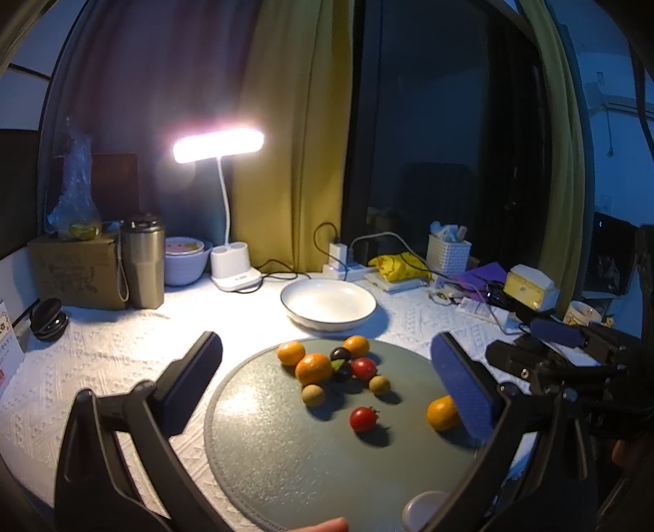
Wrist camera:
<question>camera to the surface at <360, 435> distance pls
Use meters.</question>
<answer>0.215 meters</answer>
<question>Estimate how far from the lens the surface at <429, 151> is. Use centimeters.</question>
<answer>73.6 centimeters</answer>
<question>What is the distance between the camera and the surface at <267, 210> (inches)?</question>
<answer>21.9 inches</answer>
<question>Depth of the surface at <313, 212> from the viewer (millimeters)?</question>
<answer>596 millimeters</answer>
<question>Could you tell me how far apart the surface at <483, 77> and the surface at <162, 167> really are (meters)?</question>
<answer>1.340 meters</answer>
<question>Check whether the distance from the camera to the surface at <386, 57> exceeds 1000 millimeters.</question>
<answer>No</answer>
